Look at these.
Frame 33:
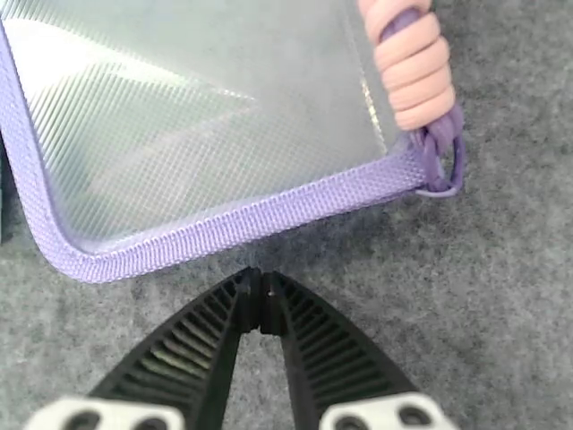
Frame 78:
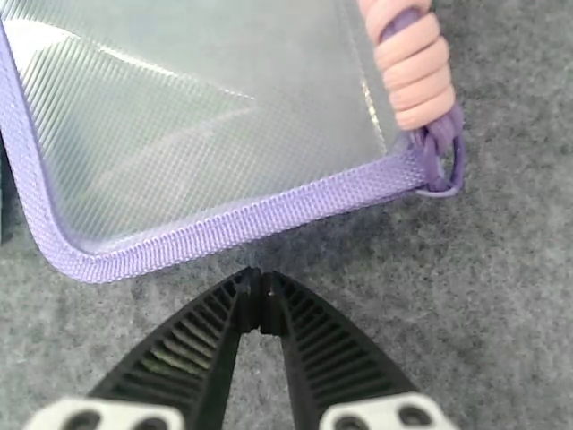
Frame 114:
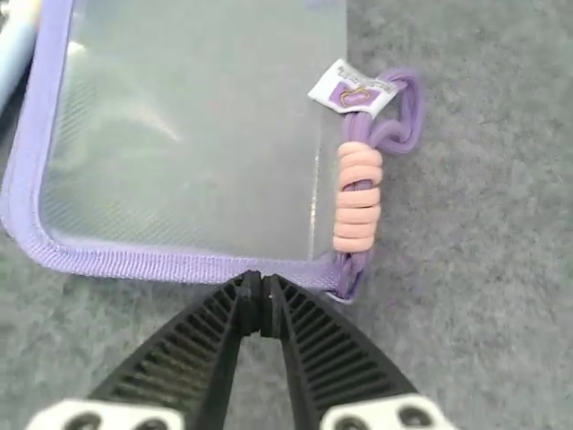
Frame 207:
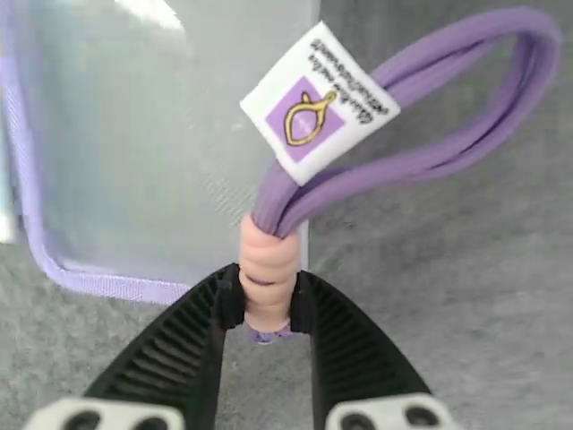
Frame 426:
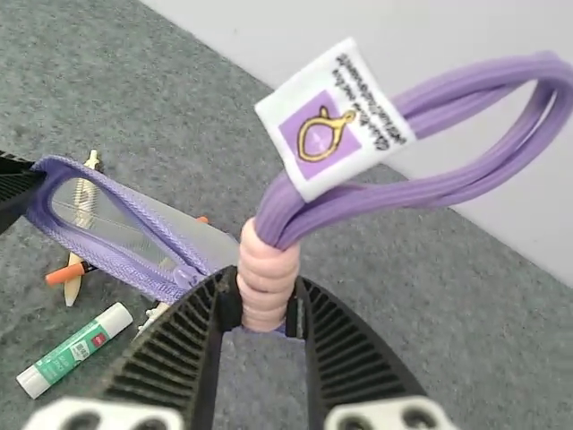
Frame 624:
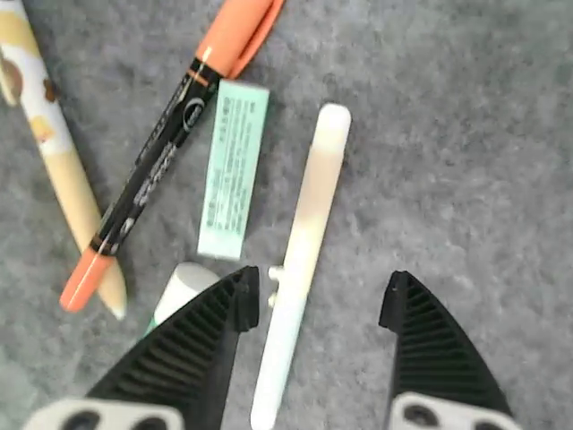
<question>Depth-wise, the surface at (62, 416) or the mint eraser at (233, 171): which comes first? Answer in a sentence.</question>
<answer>Between the surface at (62, 416) and the mint eraser at (233, 171), the one closer to the camera is the surface at (62, 416).</answer>
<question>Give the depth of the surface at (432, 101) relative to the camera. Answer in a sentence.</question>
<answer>Relative to the camera, the surface at (432, 101) sits at a depth of 14.5 centimetres.</answer>
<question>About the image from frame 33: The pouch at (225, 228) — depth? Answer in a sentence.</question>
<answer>The estimated depth of the pouch at (225, 228) from the camera is 12.5 centimetres.</answer>
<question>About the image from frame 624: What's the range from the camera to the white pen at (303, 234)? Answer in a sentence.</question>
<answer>The camera is separated from the white pen at (303, 234) by 14.8 centimetres.</answer>
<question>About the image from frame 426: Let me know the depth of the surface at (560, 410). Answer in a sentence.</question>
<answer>Relative to the camera, the surface at (560, 410) sits at a depth of 44.9 centimetres.</answer>
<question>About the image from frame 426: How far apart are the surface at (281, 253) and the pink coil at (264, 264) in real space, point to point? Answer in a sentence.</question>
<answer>The surface at (281, 253) and the pink coil at (264, 264) sit about 0.5 centimetres from each other.</answer>
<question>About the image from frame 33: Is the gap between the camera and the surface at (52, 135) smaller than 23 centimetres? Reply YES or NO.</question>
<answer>YES.</answer>
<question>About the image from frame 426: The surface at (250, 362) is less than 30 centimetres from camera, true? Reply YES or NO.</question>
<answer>NO.</answer>
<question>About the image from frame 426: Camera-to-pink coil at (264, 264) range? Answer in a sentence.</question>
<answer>From the lens, the pink coil at (264, 264) is about 9.6 centimetres away.</answer>
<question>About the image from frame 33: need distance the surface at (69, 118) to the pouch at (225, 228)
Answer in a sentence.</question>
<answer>The surface at (69, 118) and the pouch at (225, 228) are 7.6 centimetres apart.</answer>
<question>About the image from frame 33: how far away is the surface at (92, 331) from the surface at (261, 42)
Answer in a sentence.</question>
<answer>Measured in 3D, the distance from the surface at (261, 42) to the surface at (92, 331) is 11.8 centimetres.</answer>
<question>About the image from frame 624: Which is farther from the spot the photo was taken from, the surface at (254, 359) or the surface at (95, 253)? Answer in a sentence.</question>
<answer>Comparing the surface at (95, 253) and the surface at (254, 359), the more distant object is the surface at (254, 359).</answer>
